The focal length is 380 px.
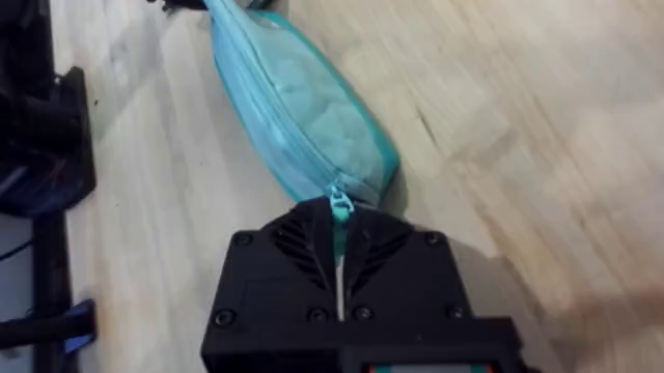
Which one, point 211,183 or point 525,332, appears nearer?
point 525,332

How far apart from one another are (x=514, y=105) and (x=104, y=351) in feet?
1.477

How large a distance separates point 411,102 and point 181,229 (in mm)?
252

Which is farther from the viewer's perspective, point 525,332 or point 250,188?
point 250,188

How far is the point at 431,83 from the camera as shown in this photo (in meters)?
0.272

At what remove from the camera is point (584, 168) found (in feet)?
0.707

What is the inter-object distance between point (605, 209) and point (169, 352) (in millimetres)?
363

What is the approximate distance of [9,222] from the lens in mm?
491

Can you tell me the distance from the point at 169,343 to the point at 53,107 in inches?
13.26

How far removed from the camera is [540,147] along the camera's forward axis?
229 millimetres

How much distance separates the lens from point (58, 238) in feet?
1.553

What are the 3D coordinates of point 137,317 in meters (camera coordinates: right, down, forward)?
(-0.200, 0.138, 0.381)

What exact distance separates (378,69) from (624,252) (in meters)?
0.198

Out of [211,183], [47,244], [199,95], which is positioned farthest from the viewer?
[47,244]

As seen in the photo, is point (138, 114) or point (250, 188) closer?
point (250, 188)

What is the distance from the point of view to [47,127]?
0.458 meters

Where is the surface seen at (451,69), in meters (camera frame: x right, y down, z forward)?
(0.081, -0.078, 0.267)

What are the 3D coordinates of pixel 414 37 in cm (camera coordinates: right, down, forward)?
(5.9, -10.9, 28.6)

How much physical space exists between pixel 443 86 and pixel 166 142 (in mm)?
297

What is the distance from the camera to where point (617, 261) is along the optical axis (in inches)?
7.87

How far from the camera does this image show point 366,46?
307 mm

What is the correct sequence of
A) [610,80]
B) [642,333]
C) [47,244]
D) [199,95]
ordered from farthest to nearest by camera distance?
1. [47,244]
2. [199,95]
3. [610,80]
4. [642,333]

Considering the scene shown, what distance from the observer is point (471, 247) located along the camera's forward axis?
0.237 meters
